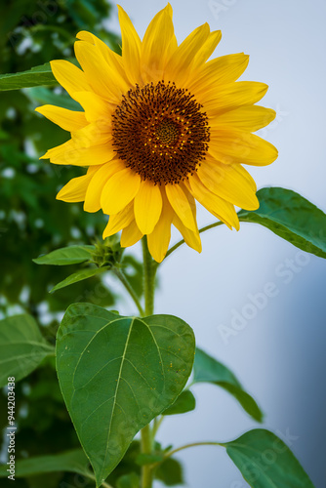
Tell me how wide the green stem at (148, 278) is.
0.7cm
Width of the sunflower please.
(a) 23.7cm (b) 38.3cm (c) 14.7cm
c
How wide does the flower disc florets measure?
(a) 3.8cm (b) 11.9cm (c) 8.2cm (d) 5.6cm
d
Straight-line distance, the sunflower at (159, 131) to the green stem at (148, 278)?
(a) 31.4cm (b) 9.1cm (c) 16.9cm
b
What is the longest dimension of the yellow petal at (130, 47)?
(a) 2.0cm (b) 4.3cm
b
